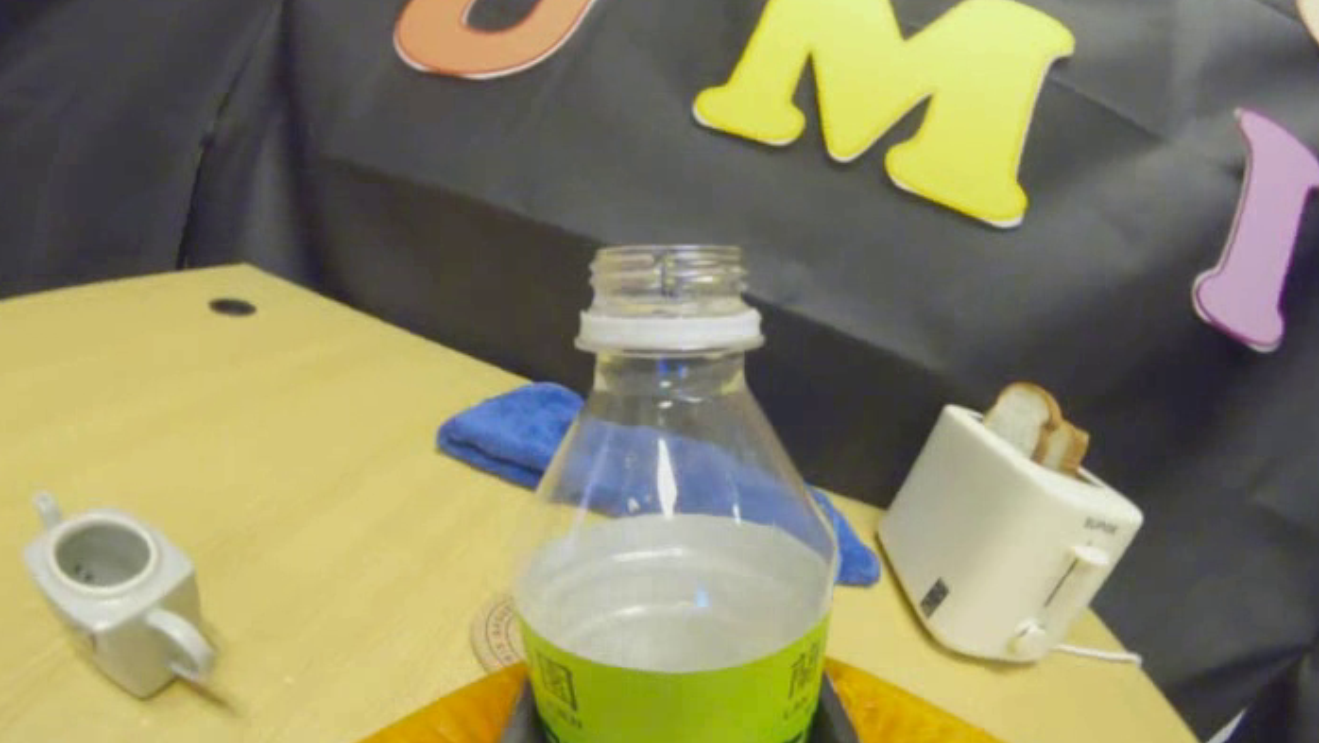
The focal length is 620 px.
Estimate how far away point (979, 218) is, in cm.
52.8
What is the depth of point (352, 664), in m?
0.222
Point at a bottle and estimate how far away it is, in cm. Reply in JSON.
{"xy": [677, 552], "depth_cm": 9.8}
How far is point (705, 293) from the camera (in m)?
0.102
